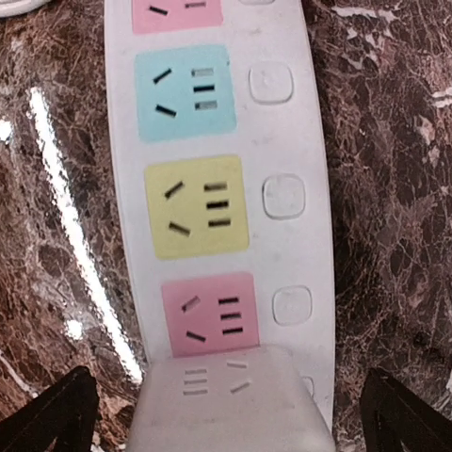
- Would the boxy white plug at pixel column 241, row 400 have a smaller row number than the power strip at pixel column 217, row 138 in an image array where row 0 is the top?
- no
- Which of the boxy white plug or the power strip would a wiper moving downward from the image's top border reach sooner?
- the power strip
